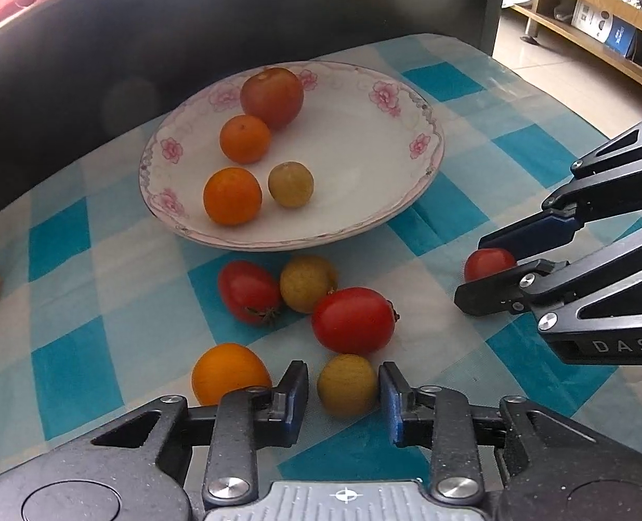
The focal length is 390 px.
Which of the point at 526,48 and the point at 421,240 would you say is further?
the point at 526,48

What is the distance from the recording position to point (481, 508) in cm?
5.0

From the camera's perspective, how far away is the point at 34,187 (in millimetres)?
261

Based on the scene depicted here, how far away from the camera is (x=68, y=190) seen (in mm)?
256

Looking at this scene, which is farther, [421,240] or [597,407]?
[421,240]

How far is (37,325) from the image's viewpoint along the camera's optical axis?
0.189m

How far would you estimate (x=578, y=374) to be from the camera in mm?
154

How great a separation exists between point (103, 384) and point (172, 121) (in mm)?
173

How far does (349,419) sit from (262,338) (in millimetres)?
56

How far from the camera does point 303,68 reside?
270 mm

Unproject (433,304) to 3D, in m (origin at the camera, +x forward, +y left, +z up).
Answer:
(0.184, -0.055, -0.021)

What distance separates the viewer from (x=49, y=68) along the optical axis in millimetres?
202

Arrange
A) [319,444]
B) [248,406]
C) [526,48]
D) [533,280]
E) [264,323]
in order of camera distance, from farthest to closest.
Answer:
[526,48], [264,323], [319,444], [533,280], [248,406]

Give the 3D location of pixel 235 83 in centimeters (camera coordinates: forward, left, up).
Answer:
(26.6, 6.5, 13.3)

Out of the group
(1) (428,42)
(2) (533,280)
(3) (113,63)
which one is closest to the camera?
(2) (533,280)

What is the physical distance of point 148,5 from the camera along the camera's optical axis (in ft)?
0.693

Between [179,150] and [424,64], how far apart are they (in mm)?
234

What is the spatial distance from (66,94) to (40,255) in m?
0.120

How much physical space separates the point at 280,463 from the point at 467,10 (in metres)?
0.455

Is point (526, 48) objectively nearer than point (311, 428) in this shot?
No

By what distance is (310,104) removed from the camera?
27.0cm

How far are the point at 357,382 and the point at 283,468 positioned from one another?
0.165 feet

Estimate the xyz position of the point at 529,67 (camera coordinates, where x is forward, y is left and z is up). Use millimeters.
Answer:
(941, -613, 594)
